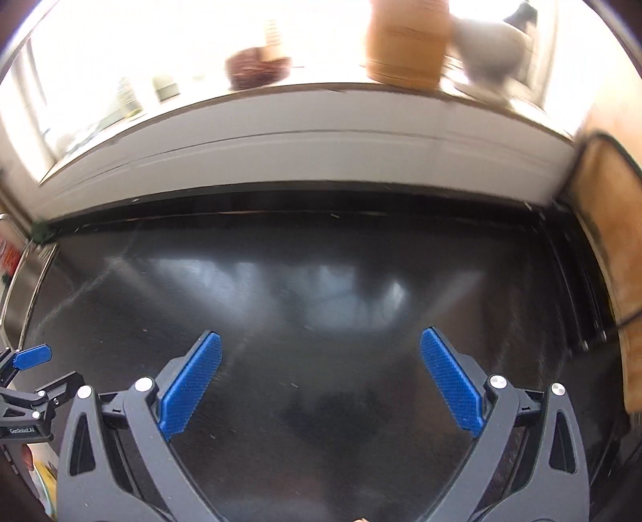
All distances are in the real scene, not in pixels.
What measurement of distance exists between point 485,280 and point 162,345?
1.379 ft

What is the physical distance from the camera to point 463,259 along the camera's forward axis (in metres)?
0.288

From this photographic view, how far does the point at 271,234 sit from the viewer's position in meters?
0.325

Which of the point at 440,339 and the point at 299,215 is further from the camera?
the point at 299,215

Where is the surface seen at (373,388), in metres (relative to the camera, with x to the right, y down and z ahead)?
(0.052, 0.124, 0.214)

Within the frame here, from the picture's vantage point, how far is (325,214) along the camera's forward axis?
340mm

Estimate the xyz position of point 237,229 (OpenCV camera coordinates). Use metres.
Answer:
(-0.119, -0.046, 0.335)

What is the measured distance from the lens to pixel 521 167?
9.71 inches

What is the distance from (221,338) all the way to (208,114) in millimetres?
269

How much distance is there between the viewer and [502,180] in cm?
27.5

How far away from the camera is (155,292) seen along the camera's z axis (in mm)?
287

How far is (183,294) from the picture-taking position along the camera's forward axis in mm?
282

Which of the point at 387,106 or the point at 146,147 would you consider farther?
the point at 146,147

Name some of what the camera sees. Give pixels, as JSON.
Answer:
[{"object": "tan cylindrical container", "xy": [405, 44]}, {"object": "light wooden board", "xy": [610, 225]}, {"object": "pale white window ledge", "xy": [305, 133]}, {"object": "blurred grey rounded vessel", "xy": [494, 44]}]

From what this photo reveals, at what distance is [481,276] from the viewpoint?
272mm

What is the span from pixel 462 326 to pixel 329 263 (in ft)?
0.579

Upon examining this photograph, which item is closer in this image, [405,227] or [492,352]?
[492,352]

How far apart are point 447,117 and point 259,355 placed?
341mm
